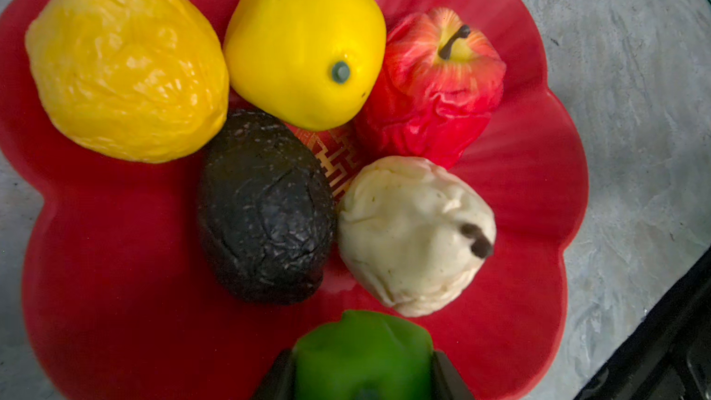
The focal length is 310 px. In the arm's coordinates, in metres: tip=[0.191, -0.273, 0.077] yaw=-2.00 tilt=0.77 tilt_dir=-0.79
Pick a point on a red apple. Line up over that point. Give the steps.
Red apple: pixel (439, 86)
Going straight down, the gripper lands at: (354, 366)
Gap right in the picture: about 0.037 m
Gap up in the picture: about 0.094 m
Picture right, in the arm's axes = (cos(yaw), sin(yaw)) = (cos(-2.00), sin(-2.00)) = (-0.416, -0.909)
Picture up, in the arm's axes = (-sin(yaw), cos(yaw)) = (0.909, -0.416)
Move = gap right * picture right + gap up * picture up = 0.037 * (-0.416, -0.909) + 0.094 * (0.909, -0.416) = (0.070, -0.073) m
Goal = tip + move = (0.191, -0.273) + (0.070, -0.073) = (0.261, -0.346) m
Distance to move = sqrt(0.070^2 + (-0.073)^2) = 0.101 m
Lined up before moving (within 0.02 m)? 0.101 >= 0.02, so no
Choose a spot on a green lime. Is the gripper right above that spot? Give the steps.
Green lime: pixel (362, 381)
Going straight down, the gripper lands at: (354, 366)
Gap right in the picture: about -0.004 m
Gap up in the picture: about 0.001 m
Picture right, in the arm's axes = (cos(yaw), sin(yaw)) = (cos(-2.00), sin(-2.00)) = (-0.416, -0.909)
Picture up, in the arm's axes = (-sin(yaw), cos(yaw)) = (0.909, -0.416)
Move = gap right * picture right + gap up * picture up = -0.004 * (-0.416, -0.909) + 0.001 * (0.909, -0.416) = (0.003, 0.003) m
Goal = tip + move = (0.191, -0.273) + (0.003, 0.003) = (0.194, -0.270) m
Distance to move = sqrt(0.003^2 + 0.003^2) = 0.004 m
Lined up (within 0.02 m)? 0.004 < 0.02, so yes
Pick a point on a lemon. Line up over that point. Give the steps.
Lemon: pixel (303, 41)
Going straight down, the gripper lands at: (354, 366)
Gap right in the picture: about -0.019 m
Gap up in the picture: about 0.098 m
Picture right, in the arm's axes = (cos(yaw), sin(yaw)) = (cos(-2.00), sin(-2.00)) = (-0.416, -0.909)
Picture up, in the arm's axes = (-sin(yaw), cos(yaw)) = (0.909, -0.416)
Move = gap right * picture right + gap up * picture up = -0.019 * (-0.416, -0.909) + 0.098 * (0.909, -0.416) = (0.097, -0.023) m
Goal = tip + move = (0.191, -0.273) + (0.097, -0.023) = (0.288, -0.296) m
Distance to move = sqrt(0.097^2 + (-0.023)^2) = 0.100 m
Lined up before moving (within 0.02 m)? 0.100 >= 0.02, so no
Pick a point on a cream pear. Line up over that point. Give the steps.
Cream pear: pixel (415, 236)
Going straight down, the gripper lands at: (354, 366)
Gap right in the picture: about 0.018 m
Gap up in the picture: about 0.036 m
Picture right, in the arm's axes = (cos(yaw), sin(yaw)) = (cos(-2.00), sin(-2.00)) = (-0.416, -0.909)
Picture up, in the arm's axes = (-sin(yaw), cos(yaw)) = (0.909, -0.416)
Move = gap right * picture right + gap up * picture up = 0.018 * (-0.416, -0.909) + 0.036 * (0.909, -0.416) = (0.025, -0.031) m
Goal = tip + move = (0.191, -0.273) + (0.025, -0.031) = (0.216, -0.304) m
Distance to move = sqrt(0.025^2 + (-0.031)^2) = 0.040 m
Lined up before moving (within 0.02 m)? 0.040 >= 0.02, so no
